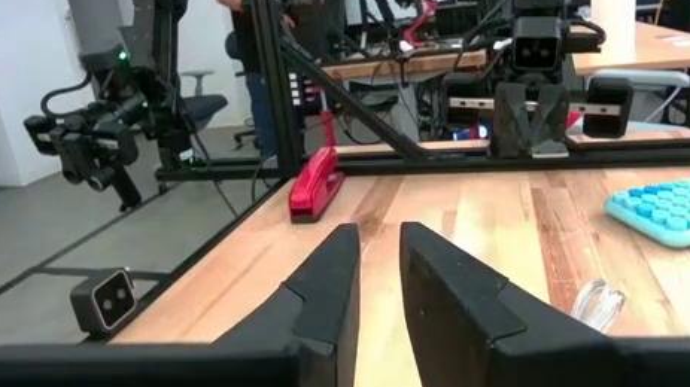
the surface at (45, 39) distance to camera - 152.3 inches
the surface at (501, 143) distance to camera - 28.9 inches
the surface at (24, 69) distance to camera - 146.8 inches
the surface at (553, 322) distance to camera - 2.6 inches
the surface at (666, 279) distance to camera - 16.9 inches
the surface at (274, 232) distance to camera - 24.8 inches
